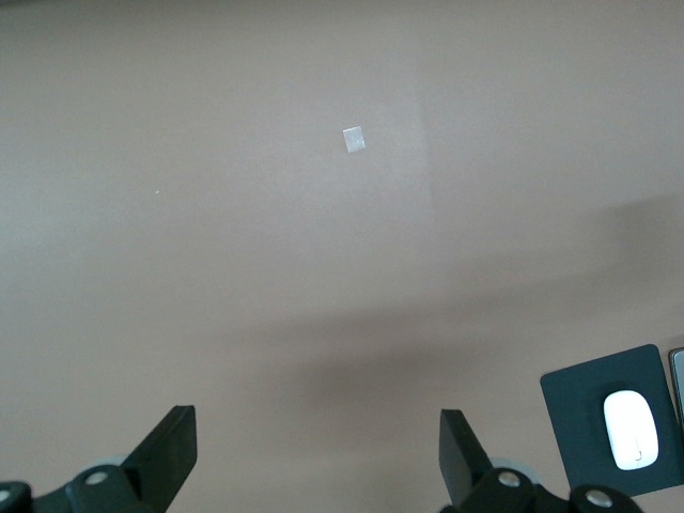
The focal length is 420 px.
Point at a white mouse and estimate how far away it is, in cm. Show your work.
Location: (631, 430)
Edges: (623, 391), (639, 468)
Size in the image = √((639 - 623)² + (468 - 391)²) = 79 px
Real size ≈ 10.8 cm
Distance from the camera = focal length · real size / size in the image = 420 · 10.8 / 79 = 57.4 cm
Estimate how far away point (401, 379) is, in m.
0.576
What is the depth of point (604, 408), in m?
0.556
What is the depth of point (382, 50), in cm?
53.3
